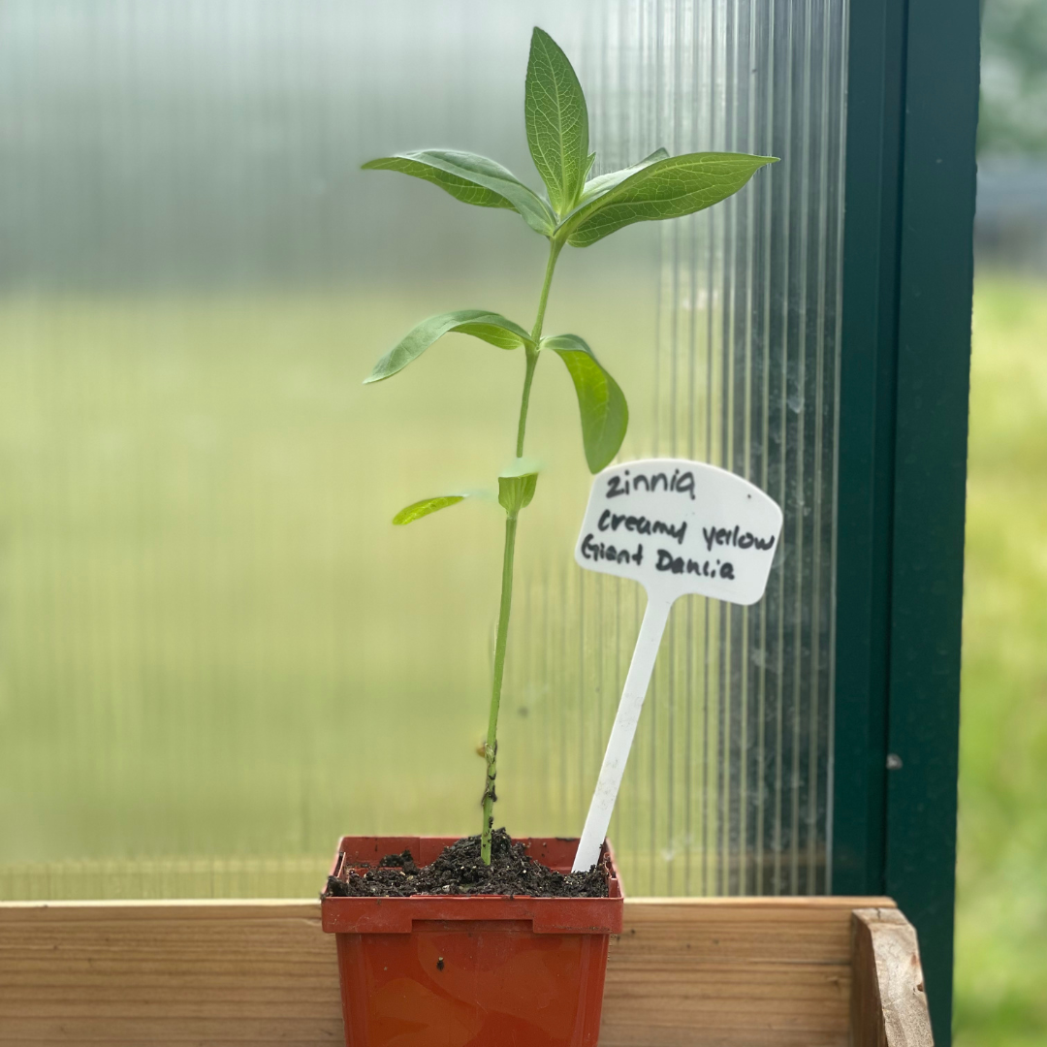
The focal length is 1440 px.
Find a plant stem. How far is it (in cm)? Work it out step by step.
Location: (509, 584)
Edges: (480, 855), (551, 239)
Span in pixels = sqrt((551 - 480)^2 + (855 - 239)^2) = 620 px
Real span: about 16.1 cm
Distance from the camera = focal length * real span / span in pixels = 1440 * 16.1 / 620 = 37.4 cm
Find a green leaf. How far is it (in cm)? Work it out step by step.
Location: (663, 193)
Edges: (558, 233), (776, 157)
Span in pixels = sqrt((776 - 558)^2 + (233 - 157)^2) = 231 px
Real span: about 5.8 cm
Distance from the camera = focal length * real span / span in pixels = 1440 * 5.8 / 231 = 36.2 cm
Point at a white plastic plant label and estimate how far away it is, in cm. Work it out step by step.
Location: (668, 562)
Edges: (577, 871), (699, 461)
Span in pixels = sqrt((699 - 577)^2 + (871 - 461)^2) = 428 px
Real span: about 11.2 cm
Distance from the camera = focal length * real span / span in pixels = 1440 * 11.2 / 428 = 37.7 cm
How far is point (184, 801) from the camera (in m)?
0.437
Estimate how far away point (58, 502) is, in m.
0.431
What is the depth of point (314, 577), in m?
0.434
